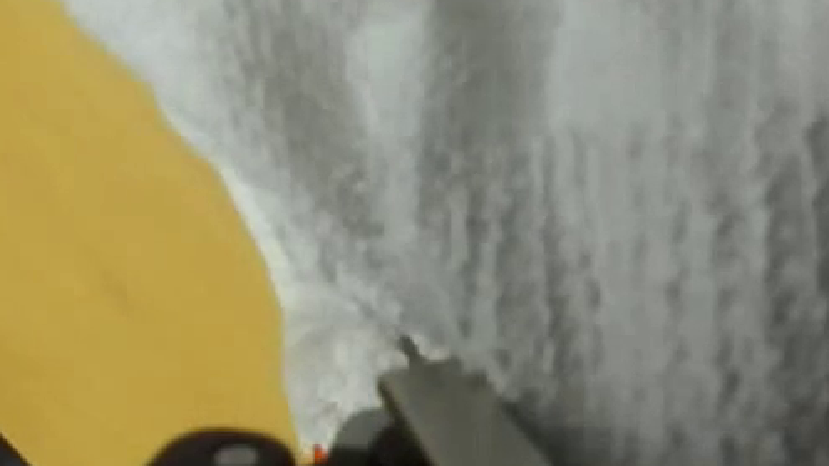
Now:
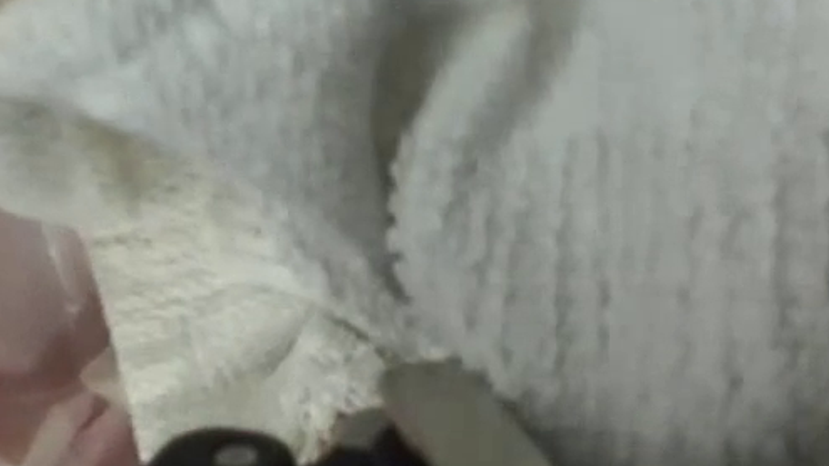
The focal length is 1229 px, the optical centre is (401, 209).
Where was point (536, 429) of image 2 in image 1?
moved
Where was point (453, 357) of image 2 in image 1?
moved
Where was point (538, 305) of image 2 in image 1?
moved
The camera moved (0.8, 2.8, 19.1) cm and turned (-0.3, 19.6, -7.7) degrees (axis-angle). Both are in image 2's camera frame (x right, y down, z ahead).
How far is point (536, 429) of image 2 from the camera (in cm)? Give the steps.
Match in image 1: it moved, so can't triangulate
Estimated depth ≈ 12.1 cm
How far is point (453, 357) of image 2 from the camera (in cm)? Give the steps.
Match in image 1: it moved, so can't triangulate
Estimated depth ≈ 12.6 cm
